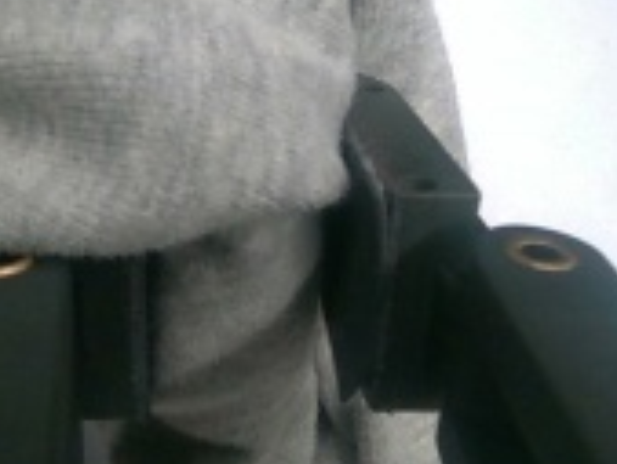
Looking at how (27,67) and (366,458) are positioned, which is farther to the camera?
(366,458)

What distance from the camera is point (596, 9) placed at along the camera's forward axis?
0.36 metres

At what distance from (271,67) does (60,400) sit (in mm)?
42

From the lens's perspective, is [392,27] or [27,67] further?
[392,27]

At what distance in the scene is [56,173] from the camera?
0.247 ft

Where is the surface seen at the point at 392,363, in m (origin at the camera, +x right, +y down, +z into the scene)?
(0.009, 0.014, 0.088)

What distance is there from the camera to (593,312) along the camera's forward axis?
74 mm

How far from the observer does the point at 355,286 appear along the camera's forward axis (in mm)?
91

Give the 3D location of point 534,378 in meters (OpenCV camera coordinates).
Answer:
(0.017, 0.011, 0.067)

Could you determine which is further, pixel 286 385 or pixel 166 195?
pixel 286 385

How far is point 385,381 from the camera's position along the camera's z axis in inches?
3.50

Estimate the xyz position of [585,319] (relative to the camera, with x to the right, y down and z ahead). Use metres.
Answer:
(0.023, 0.007, 0.072)

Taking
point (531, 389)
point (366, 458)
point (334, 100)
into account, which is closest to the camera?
point (531, 389)

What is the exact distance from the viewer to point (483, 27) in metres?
0.33

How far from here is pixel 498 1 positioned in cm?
33.9

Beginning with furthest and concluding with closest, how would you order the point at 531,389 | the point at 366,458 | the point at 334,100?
the point at 366,458 > the point at 334,100 > the point at 531,389

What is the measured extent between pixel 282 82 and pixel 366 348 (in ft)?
0.10

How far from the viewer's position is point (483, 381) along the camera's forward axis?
0.246ft

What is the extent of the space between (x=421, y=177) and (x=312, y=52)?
0.02m

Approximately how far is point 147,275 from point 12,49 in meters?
0.03

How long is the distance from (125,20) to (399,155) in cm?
3.4

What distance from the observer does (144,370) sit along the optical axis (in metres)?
0.09

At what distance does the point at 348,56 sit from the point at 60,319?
50 mm
